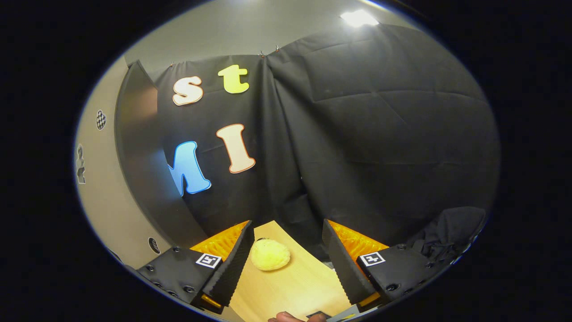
The distance between the camera and the spot at pixel (262, 213) comes out to 92 centimeters.
The camera sees the spot at pixel (314, 137) at a depth of 78 centimeters.
The depth gap between the spot at pixel (366, 242) and the farther spot at pixel (318, 91) is 57 centimeters.
The distance separating the spot at pixel (301, 158) and the spot at pixel (270, 116) is roughly 36 centimeters.
The Euclidean distance from the spot at pixel (318, 91) to the spot at pixel (262, 213) measures 94 centimeters.
In camera coordinates, the spot at pixel (207, 75) has a depth of 64 centimeters.
Relative to the camera, the spot at pixel (270, 116) sits at a depth of 86 centimeters.
The distance from the camera to the spot at pixel (301, 158) is 85 centimeters.
